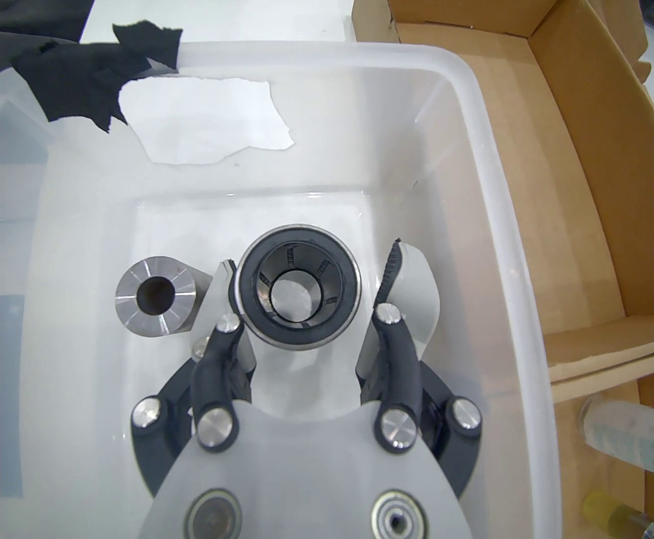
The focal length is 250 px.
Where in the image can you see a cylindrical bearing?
[301,287]

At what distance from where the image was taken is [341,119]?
12.1 centimetres

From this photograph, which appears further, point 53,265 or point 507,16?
point 507,16

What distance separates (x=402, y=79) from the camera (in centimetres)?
10.1

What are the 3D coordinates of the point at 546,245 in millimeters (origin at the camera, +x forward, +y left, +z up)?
(186, -186, 12)

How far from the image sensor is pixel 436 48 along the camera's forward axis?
0.306 ft

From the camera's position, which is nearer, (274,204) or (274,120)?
(274,120)

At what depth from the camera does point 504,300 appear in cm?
7.8

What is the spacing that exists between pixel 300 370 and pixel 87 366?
13.1 centimetres

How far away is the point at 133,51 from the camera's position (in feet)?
0.270

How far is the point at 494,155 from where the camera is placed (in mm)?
86

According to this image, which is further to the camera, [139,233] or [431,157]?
[139,233]

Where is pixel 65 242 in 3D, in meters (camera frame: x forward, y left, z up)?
(0.134, 0.146, 0.010)

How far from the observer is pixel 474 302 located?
0.091m

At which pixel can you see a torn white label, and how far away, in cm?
[204, 121], 11.5 cm

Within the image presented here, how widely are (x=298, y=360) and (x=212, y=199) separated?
12.9 centimetres

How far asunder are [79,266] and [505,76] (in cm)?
39.0

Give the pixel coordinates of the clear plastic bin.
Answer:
(502, 214)

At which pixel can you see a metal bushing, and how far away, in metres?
(155, 304), 0.119 metres

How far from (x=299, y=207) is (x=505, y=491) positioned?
0.177m

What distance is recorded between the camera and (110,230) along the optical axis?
16.3 centimetres
